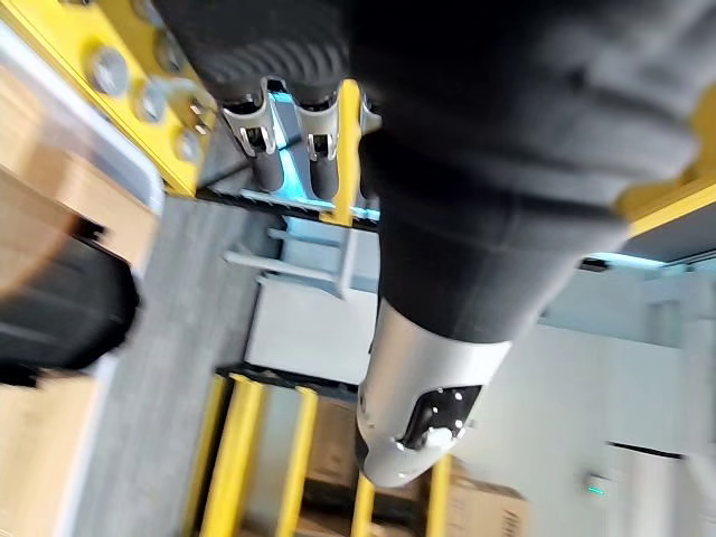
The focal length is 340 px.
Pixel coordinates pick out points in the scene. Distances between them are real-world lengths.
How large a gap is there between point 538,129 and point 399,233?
30mm

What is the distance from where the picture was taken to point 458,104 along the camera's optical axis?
0.058 meters

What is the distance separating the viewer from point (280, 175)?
161mm

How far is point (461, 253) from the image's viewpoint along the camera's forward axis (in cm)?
6.2

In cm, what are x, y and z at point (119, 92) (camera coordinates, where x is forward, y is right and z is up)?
(61.9, -45.5, 34.0)

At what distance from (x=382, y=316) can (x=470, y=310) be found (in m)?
0.030

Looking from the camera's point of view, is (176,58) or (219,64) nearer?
(219,64)

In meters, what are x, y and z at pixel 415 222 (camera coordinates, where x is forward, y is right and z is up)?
(0.065, 0.009, 0.011)

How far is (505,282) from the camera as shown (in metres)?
0.066

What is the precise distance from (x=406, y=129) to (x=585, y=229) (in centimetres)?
3.7

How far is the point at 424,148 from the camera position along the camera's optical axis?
0.214ft

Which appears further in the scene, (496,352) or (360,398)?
(360,398)

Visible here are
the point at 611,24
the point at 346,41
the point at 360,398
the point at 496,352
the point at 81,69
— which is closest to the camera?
the point at 611,24

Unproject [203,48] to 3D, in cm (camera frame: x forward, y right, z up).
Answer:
(7.8, -3.8, 5.3)

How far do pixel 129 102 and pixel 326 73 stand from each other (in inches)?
30.97

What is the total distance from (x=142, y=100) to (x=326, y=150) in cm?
75.4

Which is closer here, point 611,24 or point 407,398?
point 611,24

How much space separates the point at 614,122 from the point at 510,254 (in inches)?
0.96

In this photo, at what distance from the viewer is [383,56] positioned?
60 millimetres

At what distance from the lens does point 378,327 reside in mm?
102

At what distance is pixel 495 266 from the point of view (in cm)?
6.3

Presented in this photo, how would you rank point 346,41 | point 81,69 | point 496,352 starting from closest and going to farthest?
point 346,41
point 496,352
point 81,69

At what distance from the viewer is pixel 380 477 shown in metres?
0.164
